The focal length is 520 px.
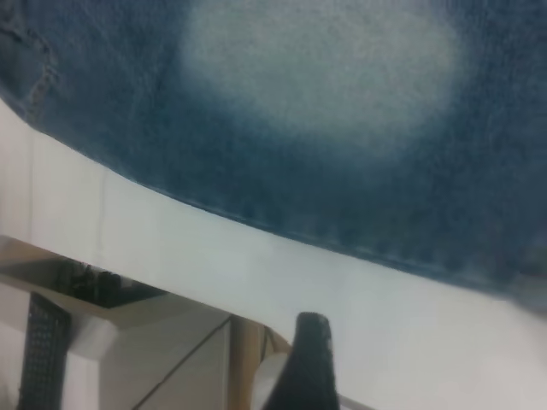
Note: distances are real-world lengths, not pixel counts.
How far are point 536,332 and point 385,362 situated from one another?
78mm

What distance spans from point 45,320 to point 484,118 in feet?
3.698

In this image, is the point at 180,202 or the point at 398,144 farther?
the point at 180,202

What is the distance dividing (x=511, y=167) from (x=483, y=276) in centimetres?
5.1

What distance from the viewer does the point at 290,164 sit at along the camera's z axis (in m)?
0.300

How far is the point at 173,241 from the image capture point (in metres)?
0.378

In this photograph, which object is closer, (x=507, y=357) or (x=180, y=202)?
(x=507, y=357)

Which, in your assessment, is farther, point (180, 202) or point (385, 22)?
point (180, 202)

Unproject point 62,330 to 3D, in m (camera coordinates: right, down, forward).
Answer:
(-0.441, 0.259, 1.122)

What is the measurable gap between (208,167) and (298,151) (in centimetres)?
6.9

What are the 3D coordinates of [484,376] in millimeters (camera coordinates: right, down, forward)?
(102, 79, 249)

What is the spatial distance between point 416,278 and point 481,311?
34 millimetres

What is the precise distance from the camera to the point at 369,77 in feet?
0.880

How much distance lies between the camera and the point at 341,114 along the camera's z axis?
0.279m

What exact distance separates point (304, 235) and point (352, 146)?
0.058 metres

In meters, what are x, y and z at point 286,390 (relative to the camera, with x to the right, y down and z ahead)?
(0.003, 0.032, 0.091)

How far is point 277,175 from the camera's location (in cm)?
30.6

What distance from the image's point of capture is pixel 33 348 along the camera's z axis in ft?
3.903

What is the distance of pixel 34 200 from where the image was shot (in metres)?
0.490

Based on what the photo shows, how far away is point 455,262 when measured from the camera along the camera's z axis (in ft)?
0.812

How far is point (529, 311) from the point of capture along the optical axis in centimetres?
23.4
